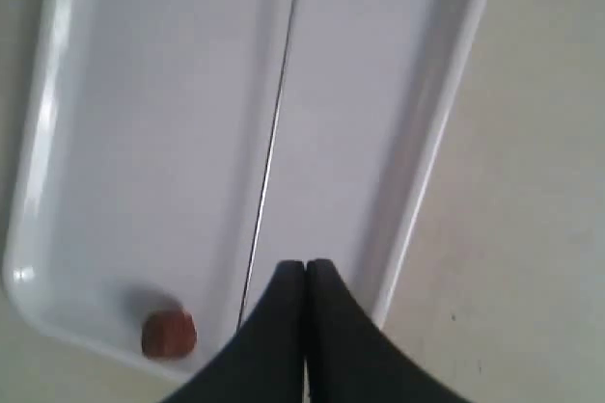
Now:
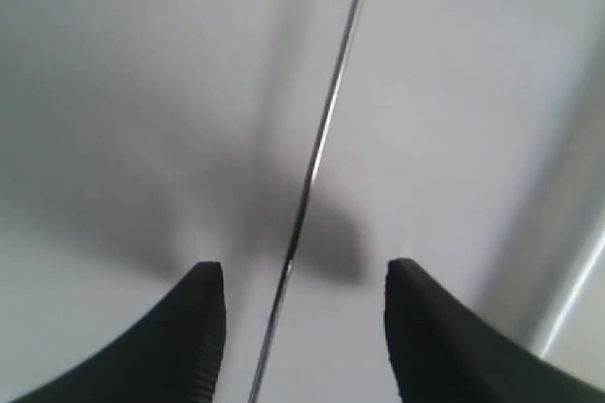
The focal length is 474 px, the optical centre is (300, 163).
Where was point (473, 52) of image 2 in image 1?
[374, 23]
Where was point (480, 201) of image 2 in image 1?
[387, 106]
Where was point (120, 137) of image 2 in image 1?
[192, 80]
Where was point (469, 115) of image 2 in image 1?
[376, 57]
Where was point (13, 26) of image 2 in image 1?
[139, 24]
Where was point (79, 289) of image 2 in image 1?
[169, 170]
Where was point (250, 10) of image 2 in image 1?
[258, 8]
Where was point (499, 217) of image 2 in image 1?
[399, 115]
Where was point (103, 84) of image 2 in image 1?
[184, 52]
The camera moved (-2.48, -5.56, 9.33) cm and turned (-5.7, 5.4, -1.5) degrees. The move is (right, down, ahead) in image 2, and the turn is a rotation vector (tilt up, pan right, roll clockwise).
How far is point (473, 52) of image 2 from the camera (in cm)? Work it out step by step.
Match in image 1: (374, 23)
Lens distortion: small
Without the rotation = (374, 23) rotated by (5.7, -5.4, 1.5) degrees = (335, -27)
Disparity in x = 335 - 473 = -138 px
Pixels from centre = 335 - 300 = 35 px
Depth = (focal length * move right - pixels from centre * move ahead) / disparity = (474 * (-2.48) - 35 * 9.33) / (-138) = (-1175.52 - 326.55) / (-138) = -1502.07 / (-138) = 10.9 cm
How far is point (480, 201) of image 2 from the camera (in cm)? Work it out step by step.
Match in image 1: (387, 106)
Lens distortion: small
Without the rotation = (387, 106) rotated by (5.7, -5.4, 1.5) degrees = (345, 60)
Disparity in y = 60 - 201 = -141 px
Pixels from centre = 60 - 163 = -103 px
Depth = (focal length * move down - pixels from centre * move ahead) / disparity = (474 * (-5.56) - (-103) * 9.33) / (-141) = (-2635.44 - (-960.99)) / (-141) = -1674.45 / (-141) = 11.9 cm
